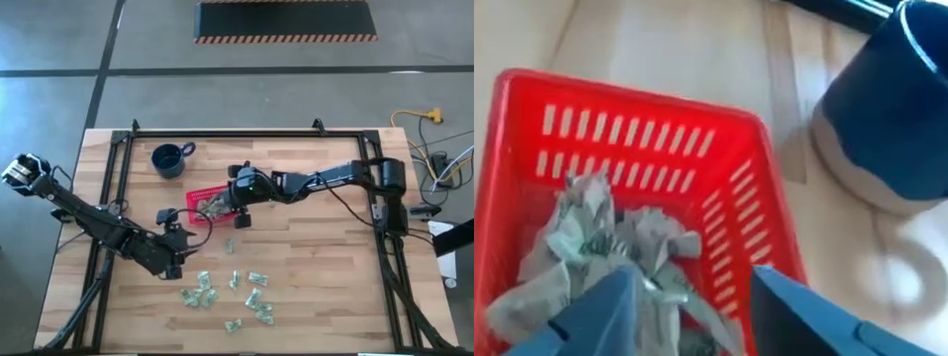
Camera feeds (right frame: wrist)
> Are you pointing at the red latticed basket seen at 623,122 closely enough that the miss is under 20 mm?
no
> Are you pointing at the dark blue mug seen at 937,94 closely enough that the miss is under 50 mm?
no
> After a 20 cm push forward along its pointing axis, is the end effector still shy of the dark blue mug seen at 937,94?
no
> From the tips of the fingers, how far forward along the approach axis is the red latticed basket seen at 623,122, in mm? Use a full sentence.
The red latticed basket seen at 623,122 lies ahead of the gripper tips, along the gripper axis, by 96 mm.
